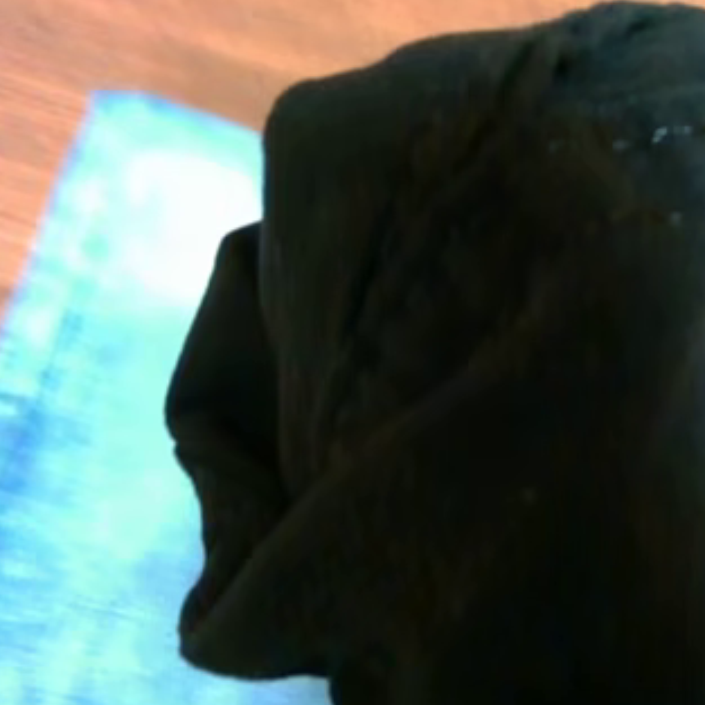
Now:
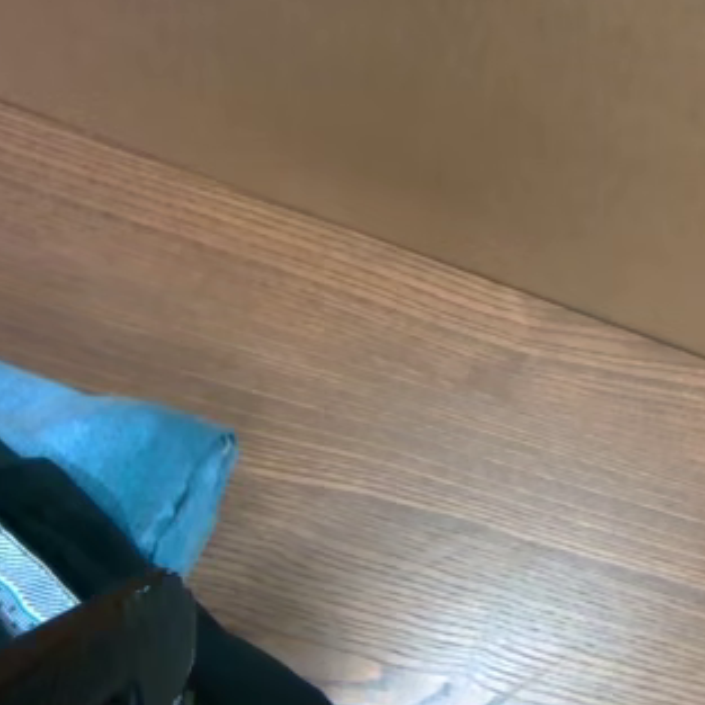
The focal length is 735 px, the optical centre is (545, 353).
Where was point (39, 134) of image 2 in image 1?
out of view
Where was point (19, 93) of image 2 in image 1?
out of view
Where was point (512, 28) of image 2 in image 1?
out of view
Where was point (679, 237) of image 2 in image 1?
out of view
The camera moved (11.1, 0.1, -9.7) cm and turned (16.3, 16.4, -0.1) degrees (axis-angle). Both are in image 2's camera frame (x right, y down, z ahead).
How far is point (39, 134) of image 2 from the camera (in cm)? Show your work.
In image 1: out of view, so can't triangulate
Depth by eye ≈ 45.8 cm
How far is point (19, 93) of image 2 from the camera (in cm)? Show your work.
In image 1: out of view, so can't triangulate
Depth by eye ≈ 44.2 cm
